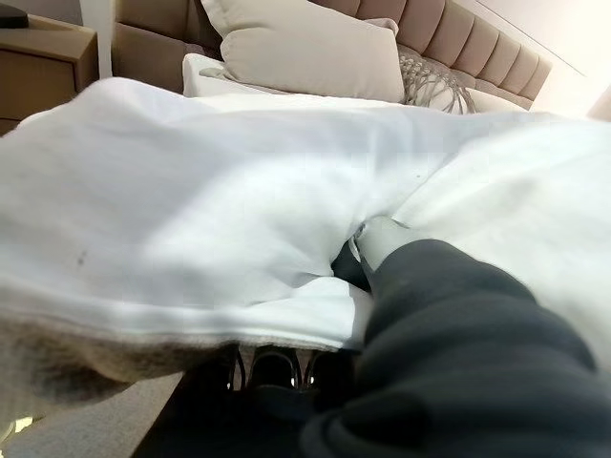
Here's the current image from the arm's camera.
Compare the depth of pixel column 17, row 114 and pixel column 563, row 108; which is closer to the camera? Answer in a sentence.
Answer: Between pixel column 17, row 114 and pixel column 563, row 108, the one more in the foreground is pixel column 17, row 114.
